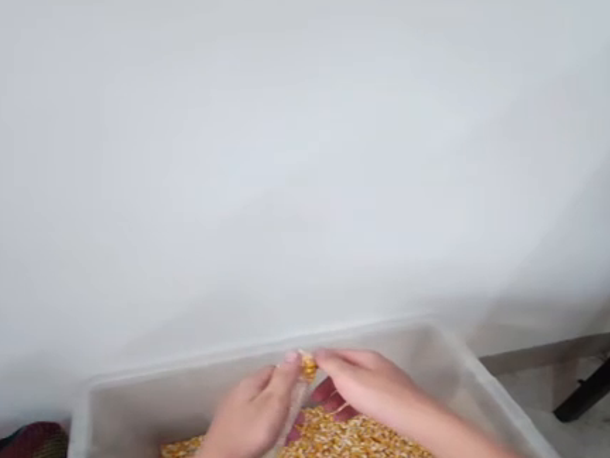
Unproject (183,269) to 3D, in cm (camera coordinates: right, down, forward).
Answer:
(-13.5, 6.1, 50.8)

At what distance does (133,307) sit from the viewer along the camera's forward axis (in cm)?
51.1

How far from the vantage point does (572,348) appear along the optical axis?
0.840m

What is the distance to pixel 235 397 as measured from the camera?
1.066ft

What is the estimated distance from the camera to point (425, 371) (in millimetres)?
644

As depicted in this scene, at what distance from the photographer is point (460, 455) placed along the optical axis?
242 mm

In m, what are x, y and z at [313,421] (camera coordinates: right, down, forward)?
(0.011, 0.410, 0.648)

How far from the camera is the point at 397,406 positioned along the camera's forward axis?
281 mm

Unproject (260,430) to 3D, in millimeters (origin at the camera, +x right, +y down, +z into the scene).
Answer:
(-34, 188, 283)

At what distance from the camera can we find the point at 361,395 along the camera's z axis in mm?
297

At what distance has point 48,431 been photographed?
1.679 ft

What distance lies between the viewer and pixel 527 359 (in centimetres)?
83.5
